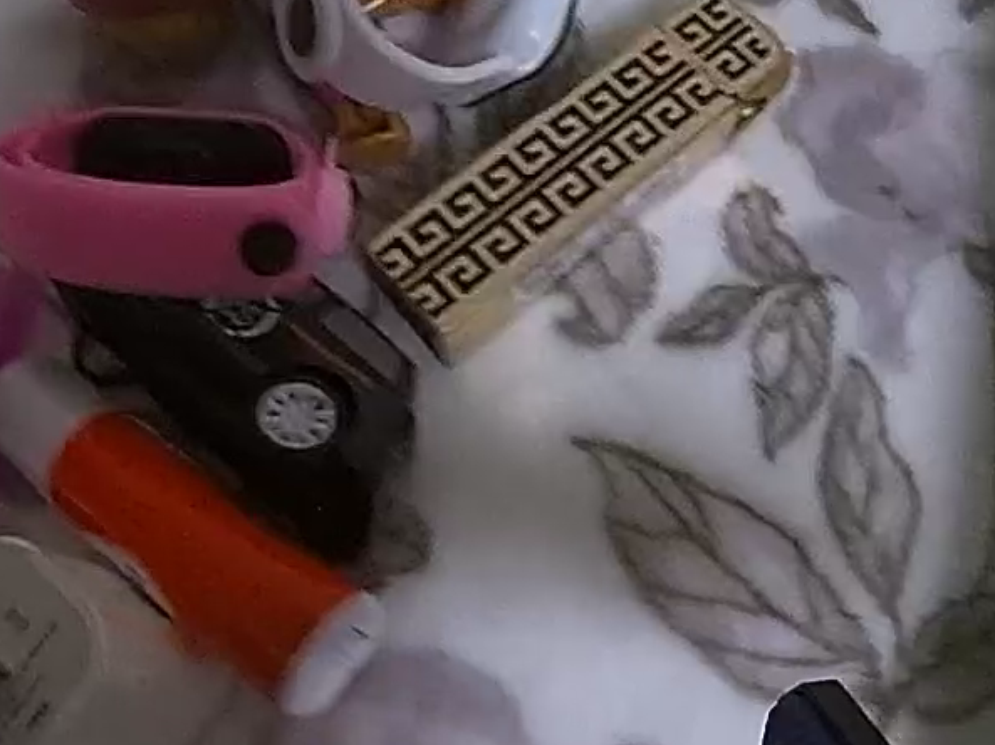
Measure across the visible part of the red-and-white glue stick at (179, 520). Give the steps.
Actual size ≈ 1.7 cm
Edge pixels: (137, 576), (209, 481)
Size in pixels = √((209 − 137)² + (576 − 481)²) = 119 px
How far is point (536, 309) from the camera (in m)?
0.17
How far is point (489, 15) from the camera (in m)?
0.16
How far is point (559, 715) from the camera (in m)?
0.15
